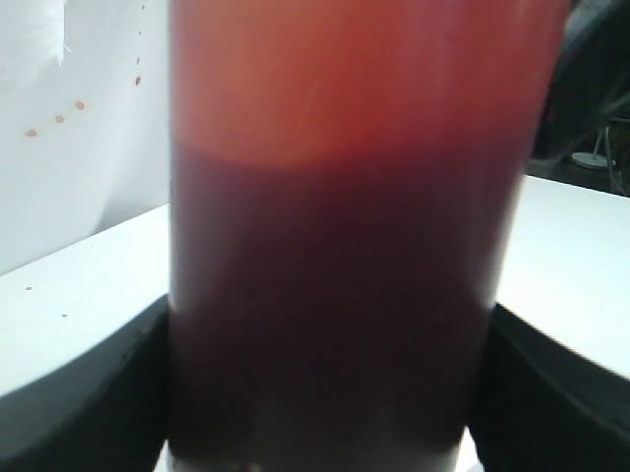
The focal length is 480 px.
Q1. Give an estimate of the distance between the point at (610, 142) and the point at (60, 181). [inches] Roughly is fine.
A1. 110 in

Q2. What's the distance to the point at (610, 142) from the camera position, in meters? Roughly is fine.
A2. 2.54 m

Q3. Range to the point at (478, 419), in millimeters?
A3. 101 mm

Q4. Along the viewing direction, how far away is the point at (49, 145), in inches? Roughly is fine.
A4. 15 in

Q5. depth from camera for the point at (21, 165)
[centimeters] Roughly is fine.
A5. 37 cm

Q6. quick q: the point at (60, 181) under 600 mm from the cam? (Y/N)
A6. Y

